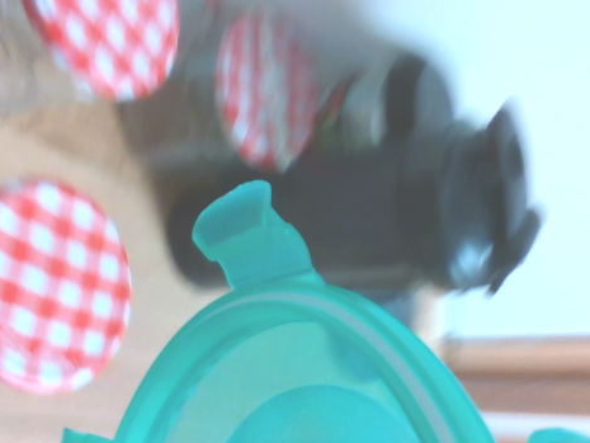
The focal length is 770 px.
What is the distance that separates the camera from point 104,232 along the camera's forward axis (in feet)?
1.077

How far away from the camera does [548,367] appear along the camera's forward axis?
78.4cm

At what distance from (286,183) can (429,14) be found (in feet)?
0.396

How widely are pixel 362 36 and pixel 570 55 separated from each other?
116 mm

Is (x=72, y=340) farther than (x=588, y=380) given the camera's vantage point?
No

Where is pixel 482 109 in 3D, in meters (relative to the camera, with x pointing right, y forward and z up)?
(0.119, 0.493, 0.071)

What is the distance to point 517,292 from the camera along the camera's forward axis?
733mm

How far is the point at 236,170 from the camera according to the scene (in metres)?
0.482

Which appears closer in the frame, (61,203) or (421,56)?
(61,203)

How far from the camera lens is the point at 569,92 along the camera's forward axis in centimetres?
46.1

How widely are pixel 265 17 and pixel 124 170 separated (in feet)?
0.429

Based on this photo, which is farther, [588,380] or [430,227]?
[588,380]

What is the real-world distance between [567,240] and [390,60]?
0.836ft

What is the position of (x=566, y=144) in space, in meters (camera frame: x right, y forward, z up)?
(0.178, 0.511, 0.050)

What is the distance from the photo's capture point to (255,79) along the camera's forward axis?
43.3 centimetres

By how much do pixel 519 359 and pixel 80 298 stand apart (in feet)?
1.944

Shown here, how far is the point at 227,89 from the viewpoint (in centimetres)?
41.4

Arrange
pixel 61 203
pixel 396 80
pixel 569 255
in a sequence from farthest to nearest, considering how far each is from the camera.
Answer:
pixel 569 255
pixel 396 80
pixel 61 203

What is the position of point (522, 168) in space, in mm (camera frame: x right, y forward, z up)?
(114, 391, 27)

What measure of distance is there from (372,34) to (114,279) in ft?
0.708

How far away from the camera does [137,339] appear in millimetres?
479

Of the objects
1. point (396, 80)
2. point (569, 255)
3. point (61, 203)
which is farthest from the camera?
point (569, 255)

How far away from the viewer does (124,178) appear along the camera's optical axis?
1.588 ft
